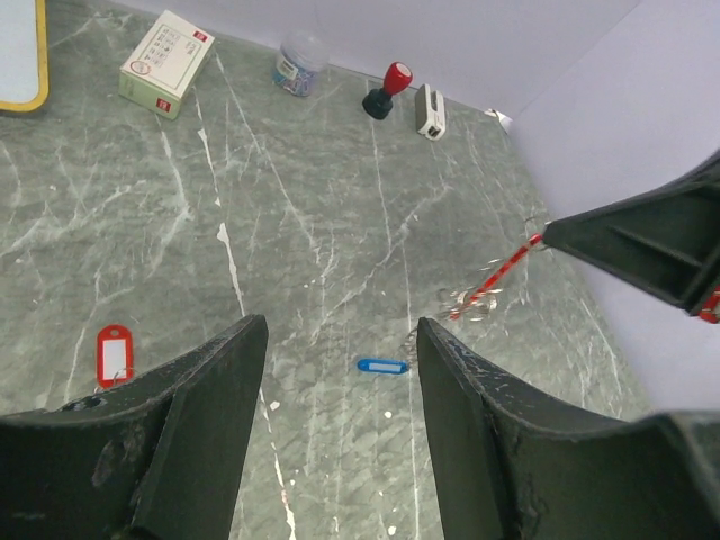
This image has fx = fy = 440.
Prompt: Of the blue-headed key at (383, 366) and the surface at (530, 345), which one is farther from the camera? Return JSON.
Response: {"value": "surface at (530, 345)"}

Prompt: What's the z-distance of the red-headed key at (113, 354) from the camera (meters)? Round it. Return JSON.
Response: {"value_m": 0.31}

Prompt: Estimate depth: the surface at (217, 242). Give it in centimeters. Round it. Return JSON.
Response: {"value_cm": 40}

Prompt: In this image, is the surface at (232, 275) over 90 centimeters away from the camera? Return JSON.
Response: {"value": false}

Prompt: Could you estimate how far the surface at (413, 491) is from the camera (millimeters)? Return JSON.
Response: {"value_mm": 388}

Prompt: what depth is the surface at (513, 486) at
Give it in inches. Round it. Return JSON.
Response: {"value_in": 2}

